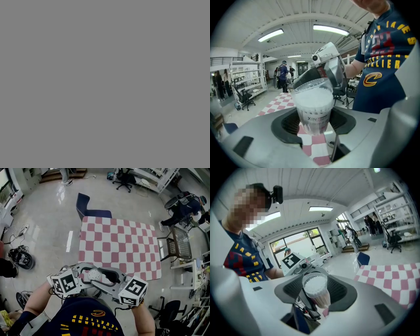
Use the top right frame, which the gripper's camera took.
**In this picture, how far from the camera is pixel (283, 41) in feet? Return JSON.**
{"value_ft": 6.7}

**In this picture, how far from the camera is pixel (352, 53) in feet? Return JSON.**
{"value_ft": 8.6}

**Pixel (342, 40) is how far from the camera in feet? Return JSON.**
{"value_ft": 7.0}

